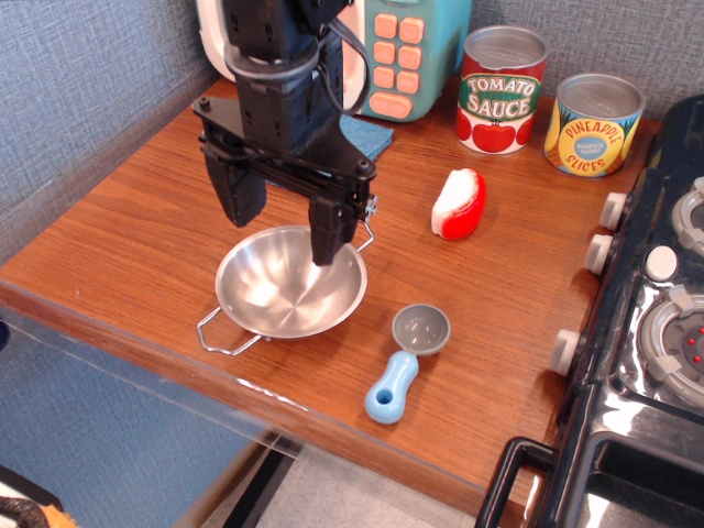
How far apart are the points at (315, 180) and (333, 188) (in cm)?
1.4
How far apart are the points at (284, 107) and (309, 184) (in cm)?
4.5
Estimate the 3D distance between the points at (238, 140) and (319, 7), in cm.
9.6
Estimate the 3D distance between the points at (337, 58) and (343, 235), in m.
0.090
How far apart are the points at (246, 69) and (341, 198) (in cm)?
7.1
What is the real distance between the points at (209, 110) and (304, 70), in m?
0.072
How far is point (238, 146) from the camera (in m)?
0.332
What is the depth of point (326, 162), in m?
0.296
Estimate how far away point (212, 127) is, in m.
0.335
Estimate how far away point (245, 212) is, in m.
0.361
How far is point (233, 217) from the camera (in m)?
0.357
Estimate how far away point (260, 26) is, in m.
0.258
